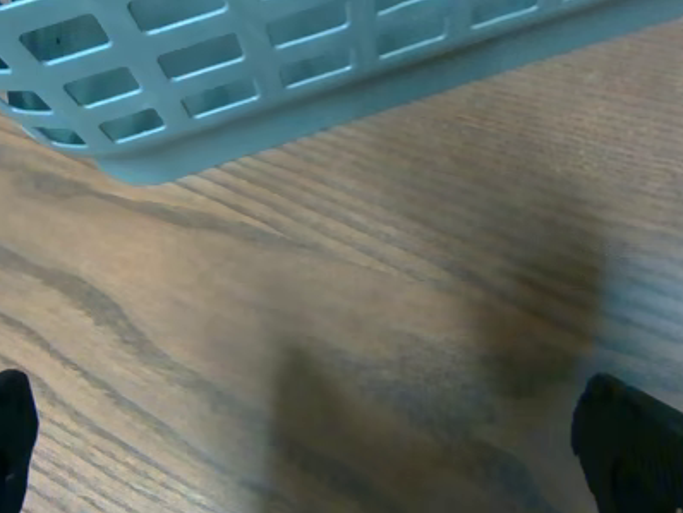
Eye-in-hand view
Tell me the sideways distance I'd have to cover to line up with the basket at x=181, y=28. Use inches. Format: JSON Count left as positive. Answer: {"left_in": 1.4}
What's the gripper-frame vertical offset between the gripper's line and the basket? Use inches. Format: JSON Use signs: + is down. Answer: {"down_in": -1.9}
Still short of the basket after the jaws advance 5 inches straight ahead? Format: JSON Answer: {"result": false}
